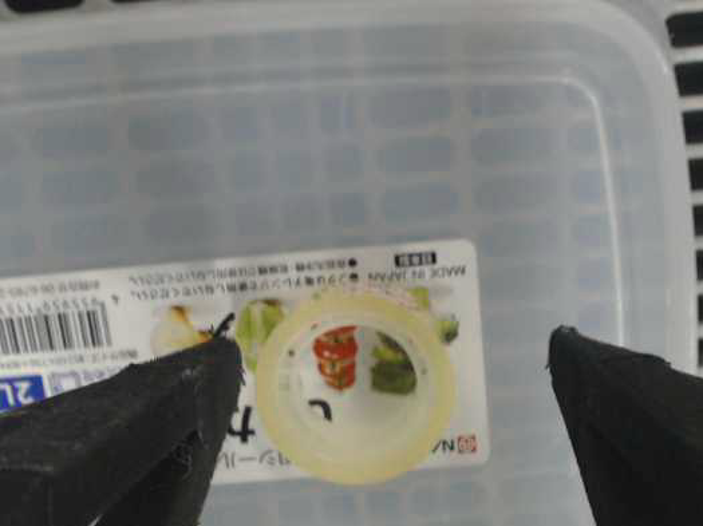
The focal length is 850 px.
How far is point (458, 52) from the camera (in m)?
0.177
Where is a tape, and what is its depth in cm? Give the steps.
Location: (379, 434)
Edges: (256, 386), (454, 386)
Span in the image = 454 - 256 = 198 px
Real span ≈ 4.3 cm
Depth = focal length * real span / span in the image = 850 * 4.3 / 198 = 18.5 cm
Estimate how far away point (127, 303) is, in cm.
18.7
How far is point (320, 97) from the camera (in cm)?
17.8
